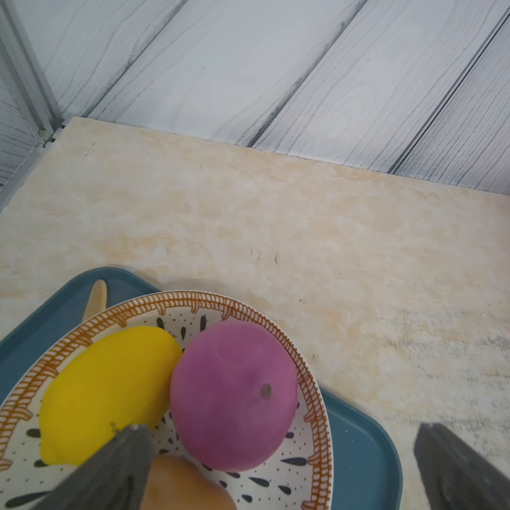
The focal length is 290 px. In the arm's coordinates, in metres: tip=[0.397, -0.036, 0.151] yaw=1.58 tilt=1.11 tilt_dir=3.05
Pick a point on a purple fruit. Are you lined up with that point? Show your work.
Purple fruit: pixel (233, 398)
Going straight down, the gripper lands at: (246, 448)
Offset right in the image: about -0.009 m
Offset up in the image: about 0.021 m
Image right, in the arm's axes = (cos(yaw), sin(yaw)) = (cos(1.58), sin(1.58)) = (-0.009, 1.000)
Image up, in the arm's axes = (-sin(yaw), cos(yaw)) = (-1.000, -0.009)
Move = offset right * image right + offset up * image up = -0.009 * (-0.009, 1.000) + 0.021 * (-1.000, -0.009) = (-0.021, -0.009) m
New position = tip + move = (0.397, -0.036) + (-0.021, -0.009) = (0.376, -0.045) m
Distance to move = sqrt((-0.021)^2 + (-0.009)^2) = 0.023 m
Lined up (within 0.02 m)? 0.023 >= 0.02, so no
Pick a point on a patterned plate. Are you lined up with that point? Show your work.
Patterned plate: pixel (166, 305)
Going straight down, the gripper lands at: (246, 448)
Offset right in the image: about -0.063 m
Offset up in the image: about 0.093 m
Image right, in the arm's axes = (cos(yaw), sin(yaw)) = (cos(1.58), sin(1.58)) = (-0.009, 1.000)
Image up, in the arm's axes = (-sin(yaw), cos(yaw)) = (-1.000, -0.009)
Move = offset right * image right + offset up * image up = -0.063 * (-0.009, 1.000) + 0.093 * (-1.000, -0.009) = (-0.092, -0.064) m
New position = tip + move = (0.397, -0.036) + (-0.092, -0.064) = (0.305, -0.100) m
Distance to move = sqrt((-0.092)^2 + (-0.064)^2) = 0.112 m
Lined up (within 0.02 m)? 0.112 >= 0.02, so no
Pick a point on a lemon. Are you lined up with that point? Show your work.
Lemon: pixel (109, 388)
Going straight down, the gripper lands at: (246, 448)
Offset right in the image: about -0.080 m
Offset up in the image: about 0.029 m
Image right, in the arm's axes = (cos(yaw), sin(yaw)) = (cos(1.58), sin(1.58)) = (-0.009, 1.000)
Image up, in the arm's axes = (-sin(yaw), cos(yaw)) = (-1.000, -0.009)
Move = offset right * image right + offset up * image up = -0.080 * (-0.009, 1.000) + 0.029 * (-1.000, -0.009) = (-0.028, -0.080) m
New position = tip + move = (0.397, -0.036) + (-0.028, -0.080) = (0.369, -0.116) m
Distance to move = sqrt((-0.028)^2 + (-0.080)^2) = 0.085 m
Lined up (within 0.02 m)? 0.085 >= 0.02, so no
